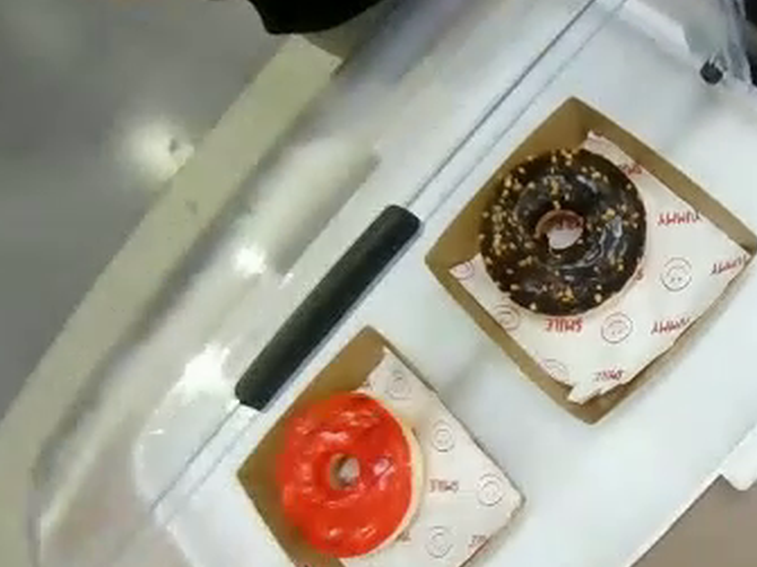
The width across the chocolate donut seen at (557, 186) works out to 3.6 inches.
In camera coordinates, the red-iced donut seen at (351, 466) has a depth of 18.3 inches.
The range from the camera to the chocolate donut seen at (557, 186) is 17.3 inches.
